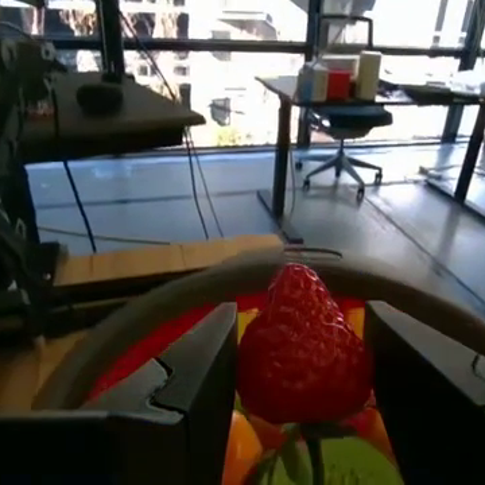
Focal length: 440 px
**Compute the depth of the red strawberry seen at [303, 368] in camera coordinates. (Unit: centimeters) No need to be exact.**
8 centimeters, roughly.

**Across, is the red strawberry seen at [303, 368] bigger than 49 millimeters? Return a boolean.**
false

